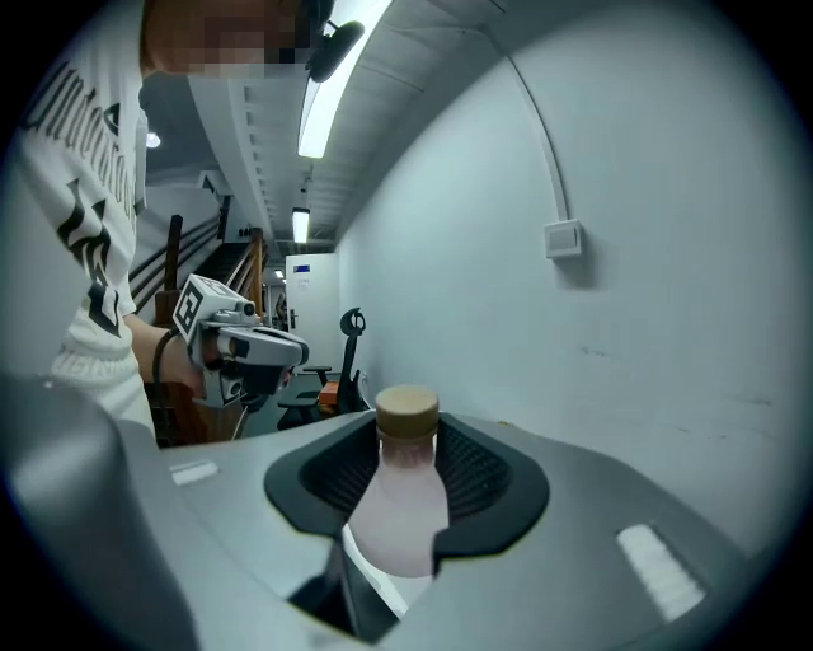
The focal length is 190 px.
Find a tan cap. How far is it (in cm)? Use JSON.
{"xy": [409, 408], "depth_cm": 9.1}
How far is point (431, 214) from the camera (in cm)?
87.9
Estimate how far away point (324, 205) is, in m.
2.496
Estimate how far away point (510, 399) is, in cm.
57.4
